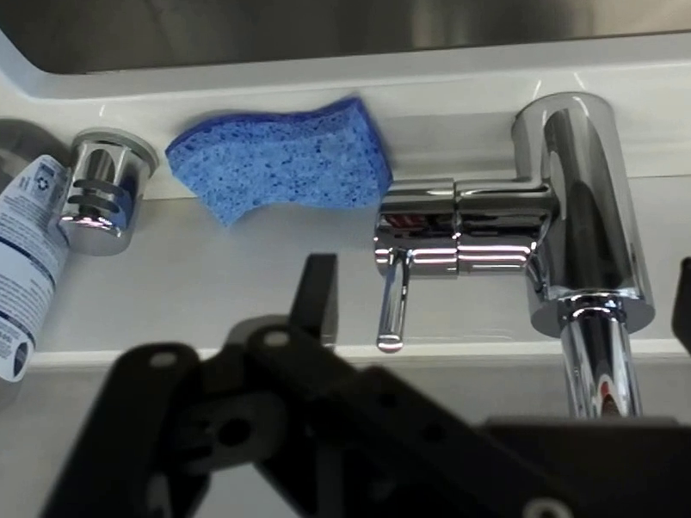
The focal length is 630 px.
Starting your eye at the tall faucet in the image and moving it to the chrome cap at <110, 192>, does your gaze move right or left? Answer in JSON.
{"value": "left"}
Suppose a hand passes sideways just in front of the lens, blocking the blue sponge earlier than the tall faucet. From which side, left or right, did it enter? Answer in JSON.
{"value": "left"}
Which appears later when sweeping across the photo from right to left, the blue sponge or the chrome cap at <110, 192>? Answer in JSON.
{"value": "the chrome cap"}
